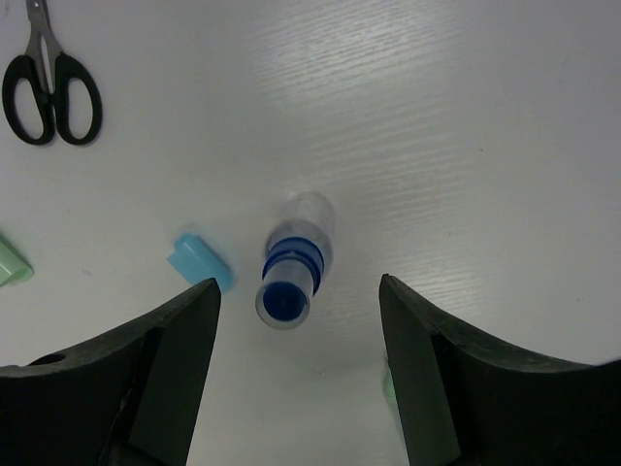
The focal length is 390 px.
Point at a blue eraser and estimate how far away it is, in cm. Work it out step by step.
Position in the image: (192, 259)
Opposite edges: (175, 241), (225, 292)
Size in pixels = √((225 − 175)² + (292 − 241)²) = 71 px
Physical size ≈ 4.5 cm
Depth = focal length × physical size / size in pixels = 390 × 4.5 / 71 = 24.7 cm
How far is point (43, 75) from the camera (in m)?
0.227
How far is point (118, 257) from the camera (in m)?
0.256
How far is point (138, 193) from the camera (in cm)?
24.4
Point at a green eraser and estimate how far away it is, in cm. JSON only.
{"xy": [16, 269], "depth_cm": 24.8}
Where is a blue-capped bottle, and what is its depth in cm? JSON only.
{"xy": [298, 247], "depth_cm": 14.6}
